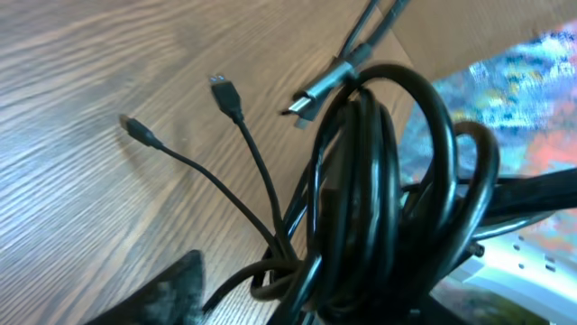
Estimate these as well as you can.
the black plug at 137,130 offset from gripper (L/R): 142 mm to the left
fingers to the black plug at 137,130 forward along the tool axis: 187 mm
